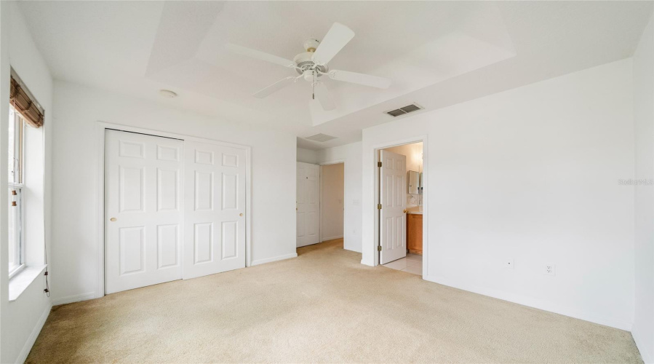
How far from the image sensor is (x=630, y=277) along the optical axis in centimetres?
219

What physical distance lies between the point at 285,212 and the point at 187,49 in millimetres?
2975

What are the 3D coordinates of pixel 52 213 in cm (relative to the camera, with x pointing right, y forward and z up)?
(-285, 265, -33)

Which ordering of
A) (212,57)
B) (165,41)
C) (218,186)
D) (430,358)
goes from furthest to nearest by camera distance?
(218,186), (212,57), (165,41), (430,358)

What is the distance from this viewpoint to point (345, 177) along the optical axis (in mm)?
5687

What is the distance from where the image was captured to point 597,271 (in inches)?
91.4

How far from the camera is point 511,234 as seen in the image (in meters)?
2.81

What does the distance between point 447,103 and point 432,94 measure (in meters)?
0.42

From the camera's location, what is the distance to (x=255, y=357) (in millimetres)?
1858

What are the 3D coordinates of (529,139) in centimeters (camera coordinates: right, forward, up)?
(215, 271, 45)

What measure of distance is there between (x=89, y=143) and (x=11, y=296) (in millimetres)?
1797

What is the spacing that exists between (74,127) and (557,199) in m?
5.13

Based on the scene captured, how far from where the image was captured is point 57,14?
5.87 feet

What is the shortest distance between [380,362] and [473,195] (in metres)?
2.23

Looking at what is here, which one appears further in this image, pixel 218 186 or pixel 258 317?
pixel 218 186

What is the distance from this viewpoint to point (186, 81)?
2.80 meters

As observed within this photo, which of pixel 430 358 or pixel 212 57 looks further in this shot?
pixel 212 57

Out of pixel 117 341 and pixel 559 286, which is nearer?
pixel 117 341

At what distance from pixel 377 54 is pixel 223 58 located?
159 cm

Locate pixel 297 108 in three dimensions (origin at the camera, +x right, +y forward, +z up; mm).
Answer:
(-447, 3919, 1122)

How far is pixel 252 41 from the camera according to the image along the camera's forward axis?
236 centimetres

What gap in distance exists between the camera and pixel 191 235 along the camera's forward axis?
359cm

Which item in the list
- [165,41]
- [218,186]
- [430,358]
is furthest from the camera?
[218,186]
